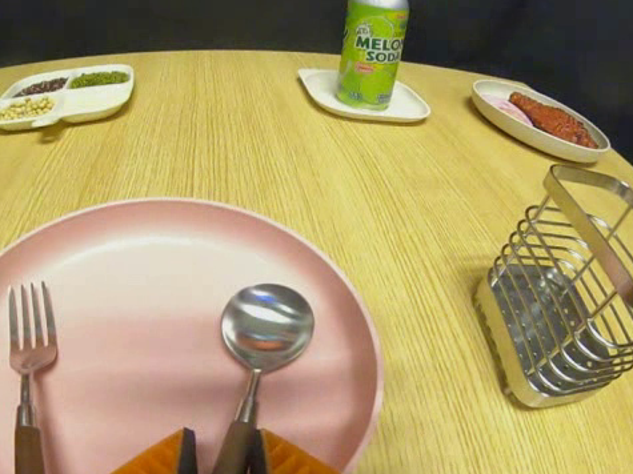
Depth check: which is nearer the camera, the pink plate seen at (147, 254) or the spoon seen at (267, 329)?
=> the spoon
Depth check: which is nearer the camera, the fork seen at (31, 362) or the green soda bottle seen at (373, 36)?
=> the fork
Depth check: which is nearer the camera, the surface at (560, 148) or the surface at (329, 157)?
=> the surface at (329, 157)
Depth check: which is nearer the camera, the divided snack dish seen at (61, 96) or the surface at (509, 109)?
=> the divided snack dish seen at (61, 96)
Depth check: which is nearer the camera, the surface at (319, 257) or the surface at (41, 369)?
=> the surface at (41, 369)
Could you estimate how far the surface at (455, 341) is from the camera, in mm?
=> 224 mm
